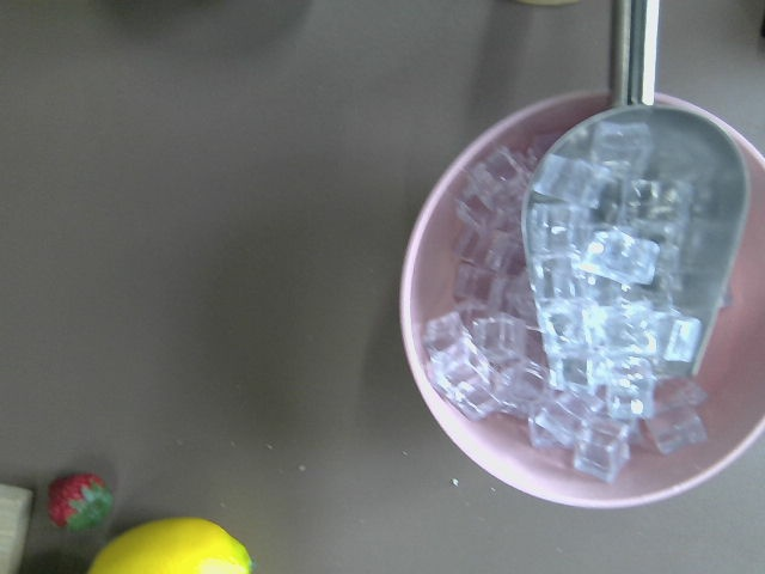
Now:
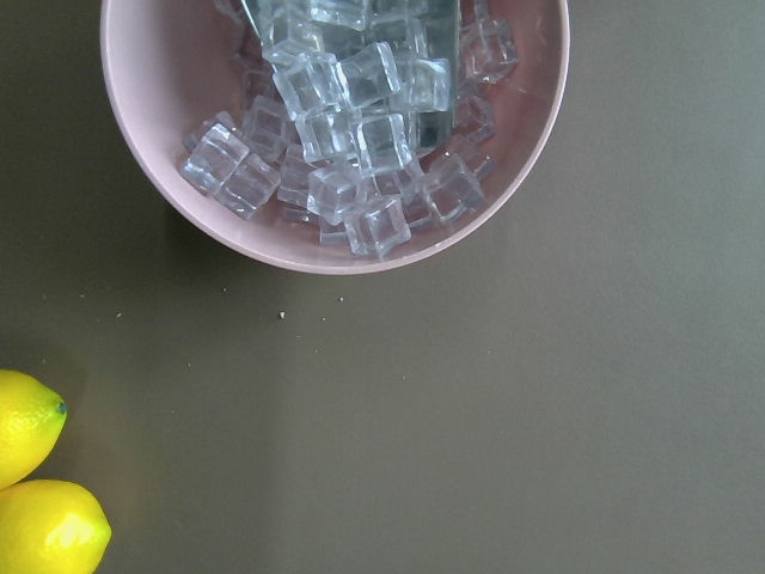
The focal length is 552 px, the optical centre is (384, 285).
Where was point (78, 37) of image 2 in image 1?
[299, 204]
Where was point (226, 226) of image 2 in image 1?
[470, 438]
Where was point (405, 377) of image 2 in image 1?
[562, 549]
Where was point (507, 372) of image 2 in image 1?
[654, 552]
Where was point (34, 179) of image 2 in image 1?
[239, 332]
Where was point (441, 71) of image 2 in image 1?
[690, 328]
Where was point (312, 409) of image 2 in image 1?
[472, 573]
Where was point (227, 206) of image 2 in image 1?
[456, 406]
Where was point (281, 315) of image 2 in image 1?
[453, 481]
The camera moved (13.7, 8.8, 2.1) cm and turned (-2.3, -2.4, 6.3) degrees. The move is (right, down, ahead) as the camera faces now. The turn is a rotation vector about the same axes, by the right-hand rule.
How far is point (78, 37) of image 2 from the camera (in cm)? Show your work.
Same point in image 1: (299, 204)
Lens distortion: small
Without the rotation = (299, 204) rotated by (2.3, 2.4, -6.3) degrees = (312, 190)
Parallax in x = 312 − 78 = 234 px
Pixels from centre = 312 − 384 = -72 px
Depth = (focal length × move right − pixels from centre × move ahead) ÷ parallax = (552 × 13.7 − (-72) × 2.1) ÷ 234 = (7562.4 − (-151.2)) ÷ 234 = 7713.6 ÷ 234 = 33.0 cm
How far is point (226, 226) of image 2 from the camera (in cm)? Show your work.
Same point in image 1: (470, 438)
Lens distortion: small
Without the rotation = (470, 438) rotated by (2.3, 2.4, -6.3) degrees = (508, 404)
Parallax in x = 508 − 226 = 282 px
Pixels from centre = 508 − 384 = 124 px
Depth = (focal length × move right − pixels from centre × move ahead) ÷ parallax = (552 × 13.7 − 124 × 2.1) ÷ 282 = (7562.4 − 260.4) ÷ 282 = 7302 ÷ 282 = 25.9 cm
